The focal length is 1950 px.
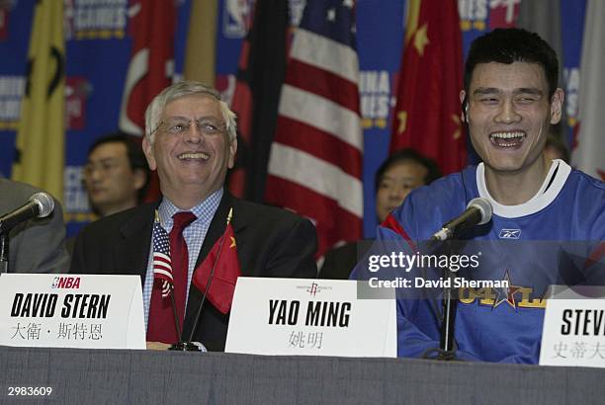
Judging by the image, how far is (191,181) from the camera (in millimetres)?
6785

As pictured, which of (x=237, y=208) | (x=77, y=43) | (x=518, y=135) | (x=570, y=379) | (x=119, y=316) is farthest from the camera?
(x=77, y=43)

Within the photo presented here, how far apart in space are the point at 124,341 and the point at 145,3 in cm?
743

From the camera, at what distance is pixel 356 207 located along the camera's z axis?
10.5 m

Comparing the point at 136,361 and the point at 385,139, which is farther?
the point at 385,139

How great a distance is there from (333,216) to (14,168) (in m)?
2.34

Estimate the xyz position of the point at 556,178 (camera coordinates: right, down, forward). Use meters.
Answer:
(0.73, -0.07, 5.63)

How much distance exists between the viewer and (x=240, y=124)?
1073 centimetres

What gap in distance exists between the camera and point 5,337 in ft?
15.6

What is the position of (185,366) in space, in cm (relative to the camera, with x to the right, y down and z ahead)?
(-26, 37, 439)

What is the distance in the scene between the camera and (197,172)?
267 inches

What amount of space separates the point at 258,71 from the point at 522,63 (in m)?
5.55

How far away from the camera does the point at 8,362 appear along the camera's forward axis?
4.57m

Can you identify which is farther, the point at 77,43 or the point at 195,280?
the point at 77,43

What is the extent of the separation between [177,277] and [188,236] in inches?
12.7

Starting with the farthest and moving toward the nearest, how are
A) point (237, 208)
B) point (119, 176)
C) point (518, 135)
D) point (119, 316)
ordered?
point (119, 176) → point (237, 208) → point (518, 135) → point (119, 316)

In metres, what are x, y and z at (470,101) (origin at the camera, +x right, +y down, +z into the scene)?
(0.49, -0.30, 5.75)

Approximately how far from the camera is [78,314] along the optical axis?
4707 millimetres

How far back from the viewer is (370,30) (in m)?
11.4

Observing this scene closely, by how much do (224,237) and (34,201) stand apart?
62 centimetres

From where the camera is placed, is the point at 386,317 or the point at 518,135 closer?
the point at 386,317

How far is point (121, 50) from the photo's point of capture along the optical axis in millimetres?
12281

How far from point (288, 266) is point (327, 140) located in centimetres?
423
